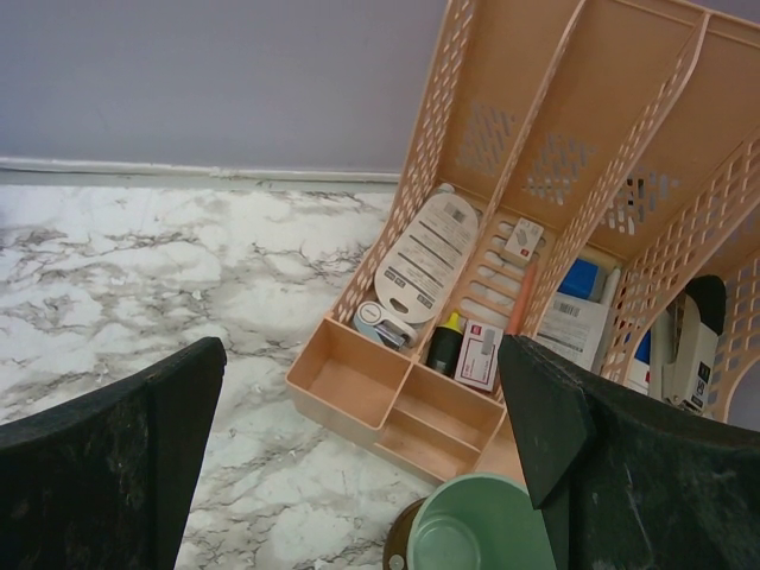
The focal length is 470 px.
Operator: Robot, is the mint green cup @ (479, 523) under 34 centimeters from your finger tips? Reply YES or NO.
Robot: YES.
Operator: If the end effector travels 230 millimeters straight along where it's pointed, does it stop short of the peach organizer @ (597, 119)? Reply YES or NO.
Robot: YES.
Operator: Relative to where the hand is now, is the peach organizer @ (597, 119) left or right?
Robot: Right for the peach organizer @ (597, 119).
